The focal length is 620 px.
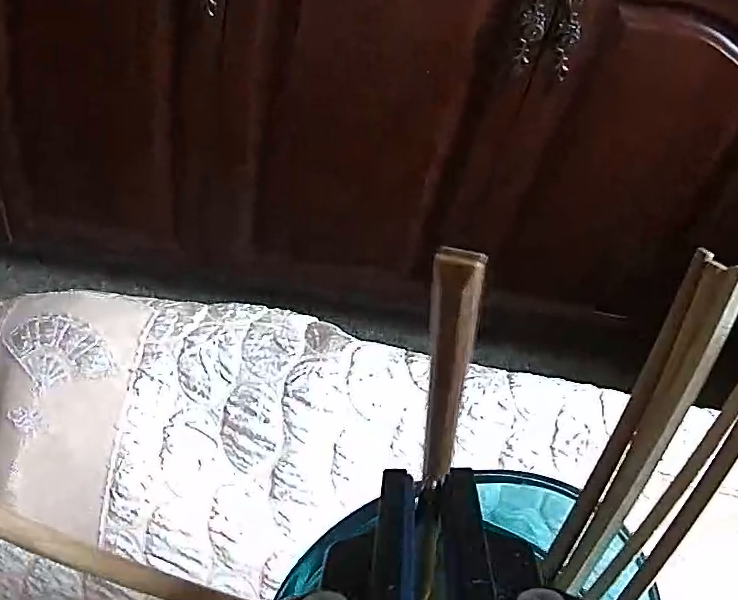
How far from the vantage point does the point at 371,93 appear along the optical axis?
0.787m

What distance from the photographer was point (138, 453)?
10.79 inches

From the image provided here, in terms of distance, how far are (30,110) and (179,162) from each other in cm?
26.5

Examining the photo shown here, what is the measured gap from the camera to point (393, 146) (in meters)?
0.844

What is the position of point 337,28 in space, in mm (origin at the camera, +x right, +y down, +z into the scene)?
(-44, -343, 723)

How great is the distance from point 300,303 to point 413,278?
214 millimetres

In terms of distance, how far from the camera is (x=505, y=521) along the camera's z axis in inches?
7.00

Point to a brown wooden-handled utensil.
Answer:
(454, 364)

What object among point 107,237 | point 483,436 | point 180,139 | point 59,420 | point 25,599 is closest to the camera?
point 25,599

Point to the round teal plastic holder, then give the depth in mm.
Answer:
(520,505), 179 mm

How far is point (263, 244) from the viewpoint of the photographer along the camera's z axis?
3.266 ft

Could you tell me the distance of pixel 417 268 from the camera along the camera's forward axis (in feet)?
3.303

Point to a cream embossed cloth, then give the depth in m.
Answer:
[239, 404], 0.295 m

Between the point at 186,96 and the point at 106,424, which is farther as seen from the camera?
the point at 186,96

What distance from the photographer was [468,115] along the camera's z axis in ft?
2.618

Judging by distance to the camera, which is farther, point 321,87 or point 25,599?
point 321,87

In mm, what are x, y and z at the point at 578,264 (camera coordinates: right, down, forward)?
(343, -60, 967)

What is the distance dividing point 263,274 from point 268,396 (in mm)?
765

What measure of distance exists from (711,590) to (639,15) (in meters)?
0.664

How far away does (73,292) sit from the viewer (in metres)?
0.323
